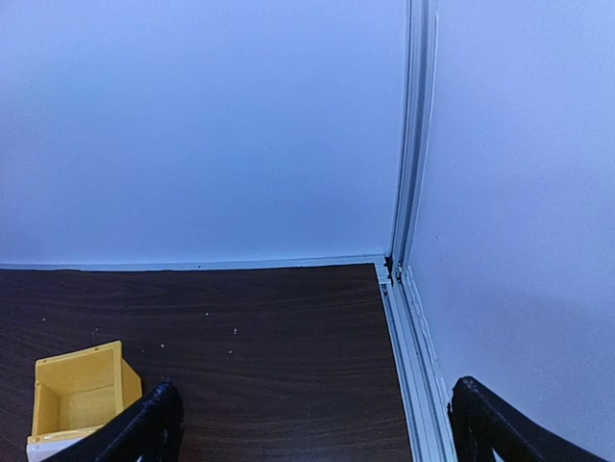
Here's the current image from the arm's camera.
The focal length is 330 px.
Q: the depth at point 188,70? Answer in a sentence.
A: Point 188,70 lies at roughly 386 millimetres from the camera.
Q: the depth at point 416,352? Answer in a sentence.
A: Point 416,352 lies at roughly 403 millimetres from the camera.
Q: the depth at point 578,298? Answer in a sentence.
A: Point 578,298 lies at roughly 148 millimetres from the camera.
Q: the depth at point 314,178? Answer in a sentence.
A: Point 314,178 lies at roughly 489 millimetres from the camera.
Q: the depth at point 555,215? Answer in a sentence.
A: Point 555,215 lies at roughly 172 millimetres from the camera.
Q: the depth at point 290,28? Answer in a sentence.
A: Point 290,28 lies at roughly 360 millimetres from the camera.
